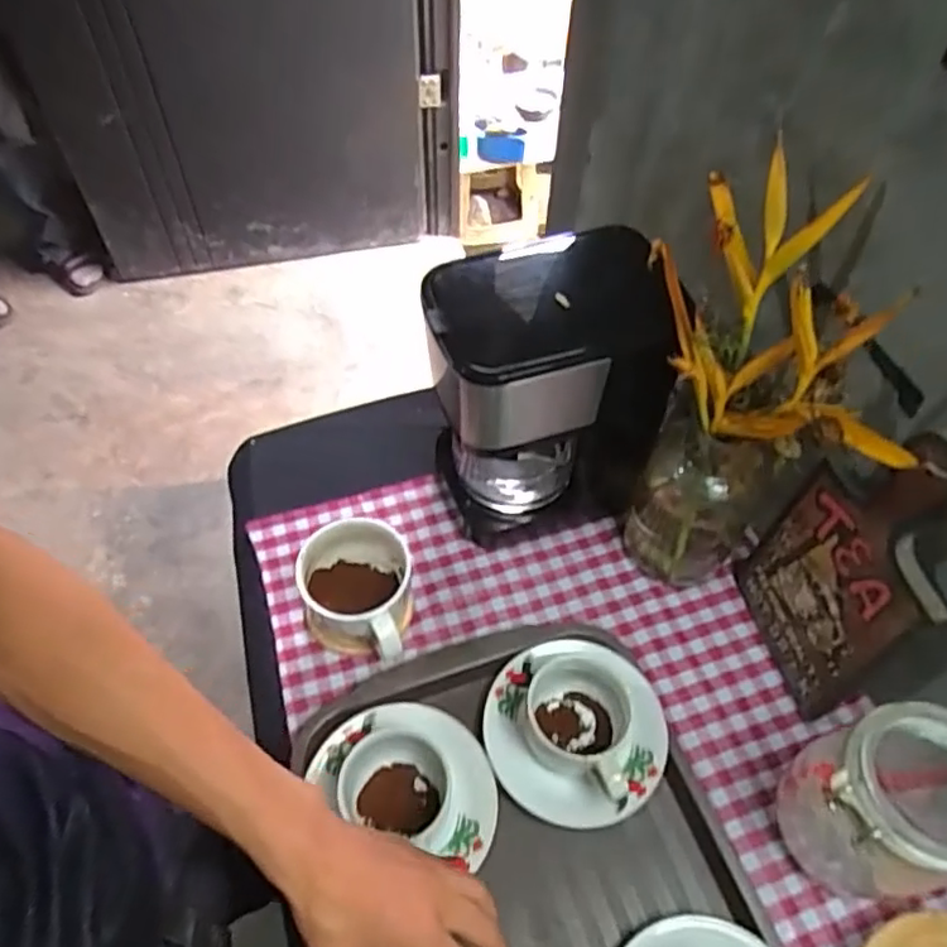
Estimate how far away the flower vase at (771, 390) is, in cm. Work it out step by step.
Opposite edges: (714, 171), (711, 573)
Physical span ~ 32.7 cm
Span in pixels = sqrt((714 - 711)**2 + (573 - 171)**2) = 402 px
Focal length ~ 730 px
Distance from the camera = focal length * physical span / span in pixels = 730 * 32.7 / 402 = 59.4 cm
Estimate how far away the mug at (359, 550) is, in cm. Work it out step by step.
Opposite edges: (356, 517), (356, 656)
Physical span ~ 12.4 cm
Span in pixels = 656 - 517 = 139 px
Distance from the camera = focal length * physical span / span in pixels = 730 * 12.4 / 139 = 65.1 cm
